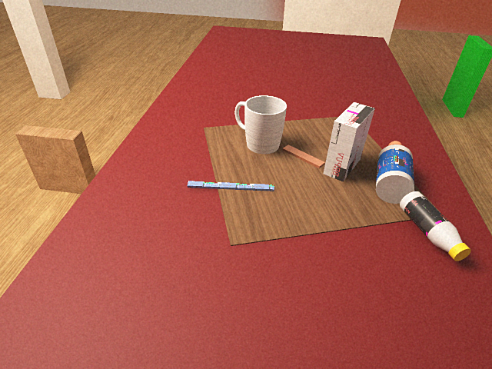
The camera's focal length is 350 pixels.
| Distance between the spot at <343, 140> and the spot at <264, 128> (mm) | 175 |
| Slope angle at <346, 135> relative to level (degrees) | 90 |
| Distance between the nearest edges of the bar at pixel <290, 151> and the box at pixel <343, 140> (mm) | 13 |
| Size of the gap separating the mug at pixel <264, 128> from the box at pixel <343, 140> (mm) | 122 |
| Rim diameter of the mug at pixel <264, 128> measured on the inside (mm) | 88 |
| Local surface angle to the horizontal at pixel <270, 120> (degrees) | 89 |
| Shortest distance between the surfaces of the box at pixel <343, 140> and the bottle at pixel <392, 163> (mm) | 38 |
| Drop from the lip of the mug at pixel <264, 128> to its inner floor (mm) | 105 |
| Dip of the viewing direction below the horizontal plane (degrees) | 39 |
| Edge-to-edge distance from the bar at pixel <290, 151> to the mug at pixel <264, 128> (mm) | 11 |
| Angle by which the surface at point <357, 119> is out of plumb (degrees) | 89 |
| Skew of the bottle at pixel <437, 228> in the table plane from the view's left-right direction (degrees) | 74 |
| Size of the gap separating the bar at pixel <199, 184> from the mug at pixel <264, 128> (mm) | 117 |
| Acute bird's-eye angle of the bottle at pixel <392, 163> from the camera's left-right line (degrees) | 71 |
